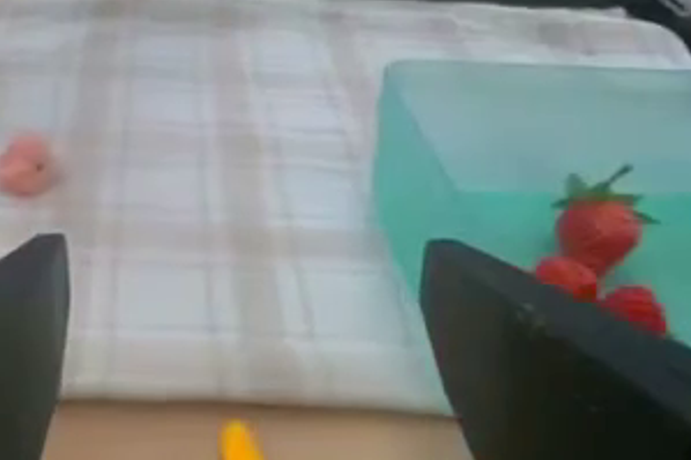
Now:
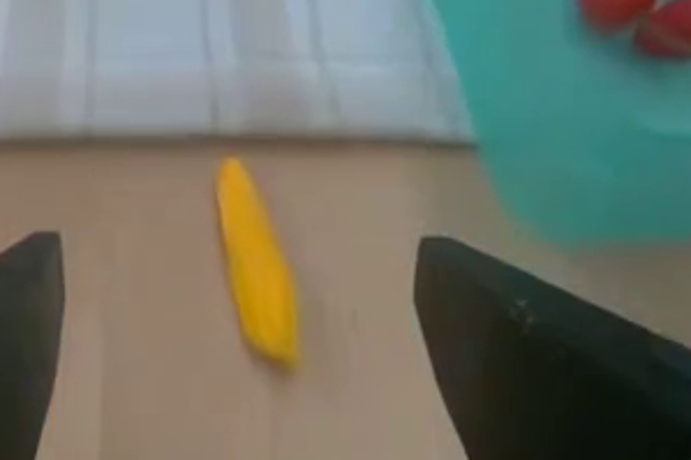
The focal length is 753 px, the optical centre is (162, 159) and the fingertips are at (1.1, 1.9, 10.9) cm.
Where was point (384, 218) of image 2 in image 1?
out of view
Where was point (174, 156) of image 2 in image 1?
[183, 415]
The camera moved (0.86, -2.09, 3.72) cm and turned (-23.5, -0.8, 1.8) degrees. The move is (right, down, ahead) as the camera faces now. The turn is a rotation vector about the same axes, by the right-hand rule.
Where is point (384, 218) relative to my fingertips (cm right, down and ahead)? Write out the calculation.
Match in image 1: out of view, so can't triangulate
Estimated depth: about 23.6 cm
Right of the camera = (x - centre x) * depth / focal length = (384 - 162) * 23.6 / 753 = 7.0 cm
Down from the camera = (y - centre y) * depth / focal length = (218 - 159) * 23.6 / 753 = 1.8 cm
From the fingertips = (right, down, depth) - fingertips = (7.0, 1.8, 23.6) - (1.1, 1.9, 10.9) = (5.9, -0.1, 12.7) cm
Between the fingers? no
